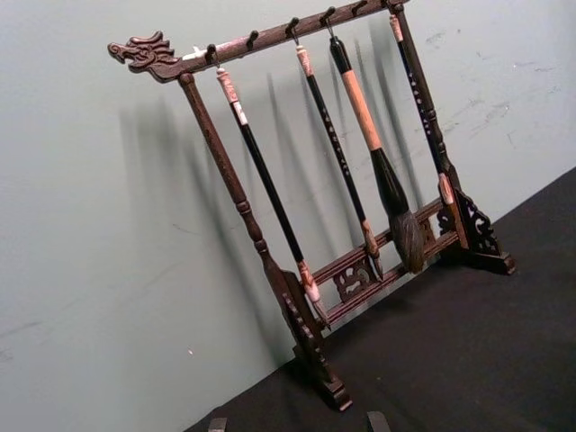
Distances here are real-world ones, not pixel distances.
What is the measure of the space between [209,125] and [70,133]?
0.192 meters

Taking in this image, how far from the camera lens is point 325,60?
1.612 ft

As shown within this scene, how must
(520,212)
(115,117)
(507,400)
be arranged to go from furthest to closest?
(520,212) → (115,117) → (507,400)

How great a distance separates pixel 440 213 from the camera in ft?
1.643

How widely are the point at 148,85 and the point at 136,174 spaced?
11.0cm

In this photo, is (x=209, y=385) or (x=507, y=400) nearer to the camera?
(x=507, y=400)

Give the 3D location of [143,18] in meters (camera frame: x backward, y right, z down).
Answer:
(-0.431, -0.179, -0.236)

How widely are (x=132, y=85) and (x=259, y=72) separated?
16.0 cm

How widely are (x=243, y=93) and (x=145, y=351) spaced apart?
0.356m

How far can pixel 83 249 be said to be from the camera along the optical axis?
0.423 m

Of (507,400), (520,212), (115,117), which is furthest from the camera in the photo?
(520,212)

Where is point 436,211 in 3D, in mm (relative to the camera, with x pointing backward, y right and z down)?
(-485, 201, 1)

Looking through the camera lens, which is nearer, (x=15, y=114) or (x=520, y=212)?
(x=15, y=114)

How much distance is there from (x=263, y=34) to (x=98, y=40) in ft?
0.680

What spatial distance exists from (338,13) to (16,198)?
1.383ft

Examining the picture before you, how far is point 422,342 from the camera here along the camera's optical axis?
1.389 feet

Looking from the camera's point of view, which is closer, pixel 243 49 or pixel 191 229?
pixel 243 49

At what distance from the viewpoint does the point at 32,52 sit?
398 millimetres

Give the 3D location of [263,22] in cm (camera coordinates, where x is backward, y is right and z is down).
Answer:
(-47.5, -3.5, -25.4)

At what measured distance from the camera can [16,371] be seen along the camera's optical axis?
1.346 feet

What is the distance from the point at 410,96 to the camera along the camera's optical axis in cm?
54.6

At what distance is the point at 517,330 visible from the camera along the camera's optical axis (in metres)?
0.393

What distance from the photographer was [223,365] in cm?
47.9
